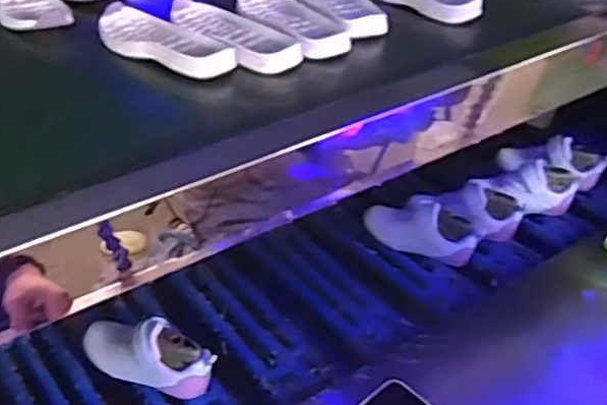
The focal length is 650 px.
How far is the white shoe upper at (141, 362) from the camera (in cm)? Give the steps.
Endpoints: (85, 332), (212, 371)
Actual size ≈ 17.3 cm
Size in the image = √((212 − 85)² + (371 − 332)²) = 133 px
Depth = focal length × actual size / size in the image = 650 × 17.3 / 133 = 84.5 cm
